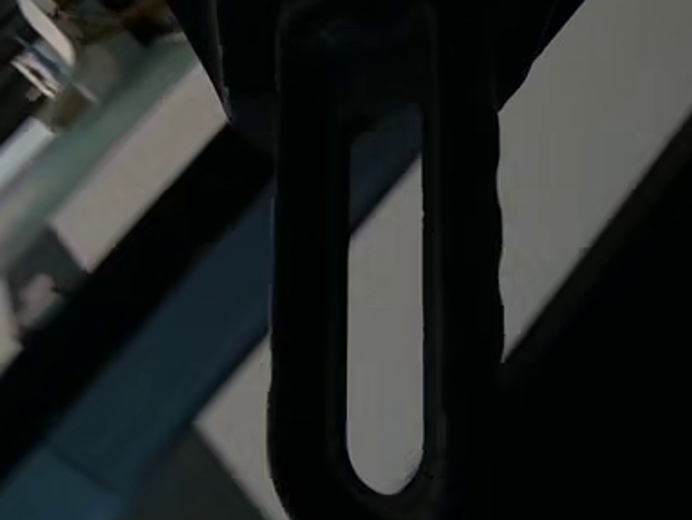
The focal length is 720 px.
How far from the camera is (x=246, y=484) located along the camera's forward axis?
0.74 m

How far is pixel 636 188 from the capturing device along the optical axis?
0.69 m

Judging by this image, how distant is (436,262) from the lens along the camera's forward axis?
6.4 cm

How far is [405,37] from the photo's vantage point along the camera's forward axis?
6.2cm

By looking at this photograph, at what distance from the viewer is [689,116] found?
71.1 cm

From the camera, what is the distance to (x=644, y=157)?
2.334 feet

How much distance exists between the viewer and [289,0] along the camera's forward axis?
2.51 inches

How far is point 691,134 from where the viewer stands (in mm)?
696

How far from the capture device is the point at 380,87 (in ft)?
0.21
